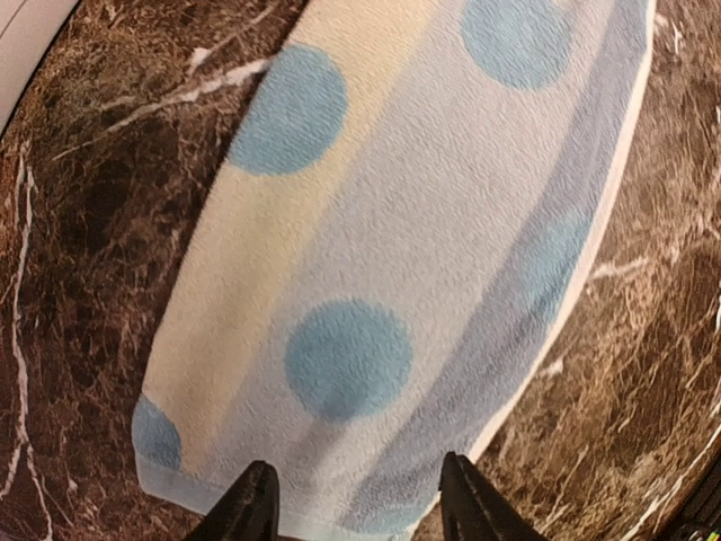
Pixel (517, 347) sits 0.136 meters from the camera.
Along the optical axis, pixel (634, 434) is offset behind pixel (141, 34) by 0.028 meters.
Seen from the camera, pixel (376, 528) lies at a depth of 0.141 meters.
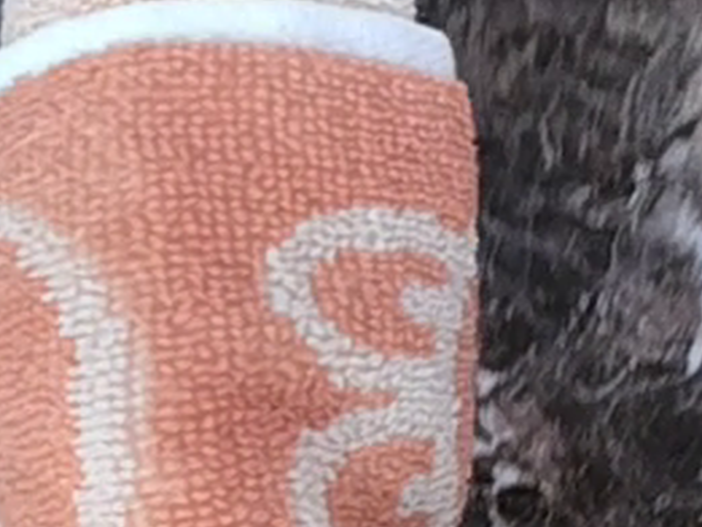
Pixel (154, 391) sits 0.076 meters from the camera.
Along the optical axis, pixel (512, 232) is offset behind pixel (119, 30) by 0.112 meters.
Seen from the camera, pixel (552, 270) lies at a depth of 0.189 meters.
